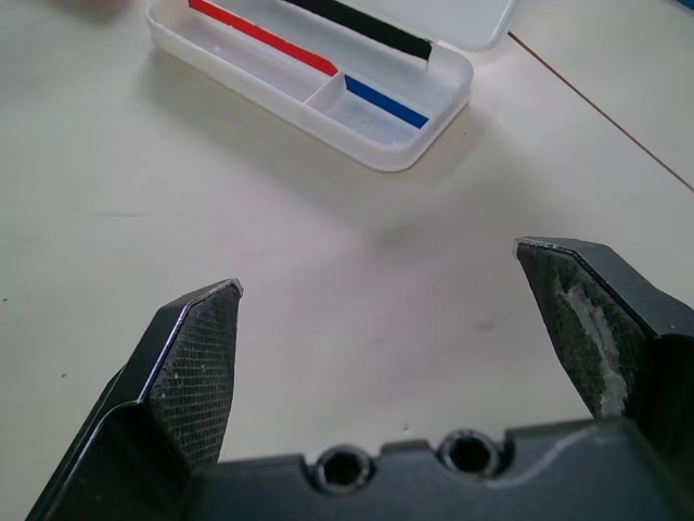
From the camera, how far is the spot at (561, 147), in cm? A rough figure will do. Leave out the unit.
24
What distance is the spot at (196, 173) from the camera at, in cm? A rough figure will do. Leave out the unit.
22
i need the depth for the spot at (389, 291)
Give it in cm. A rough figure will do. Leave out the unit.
19
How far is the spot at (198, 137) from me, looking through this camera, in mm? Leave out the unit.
231
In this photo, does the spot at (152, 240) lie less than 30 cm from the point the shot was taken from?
Yes
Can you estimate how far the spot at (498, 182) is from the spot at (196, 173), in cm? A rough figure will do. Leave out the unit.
16
